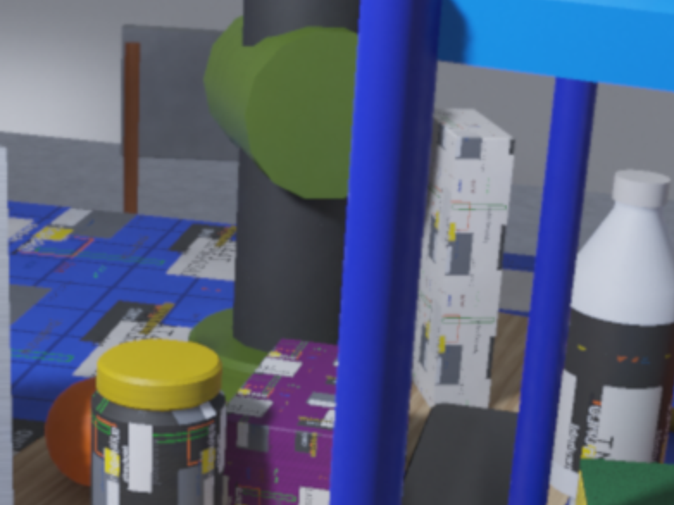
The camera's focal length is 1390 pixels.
<question>What is the depth value of the bottle at (623, 335)? Tell me briefly.</question>
<answer>The estimated depth of the bottle at (623, 335) from the camera is 28.8 in.</answer>
<question>Where along the depth axis is the box at (462, 257), counting from the camera? Tell me briefly.</question>
<answer>The z-distance from the camera to the box at (462, 257) is 33.3 in.</answer>
<question>Depth of the point at (262, 262) from the viewer? Tell me briefly.</question>
<answer>Seen from the camera, the point at (262, 262) lies at a depth of 33.4 in.</answer>
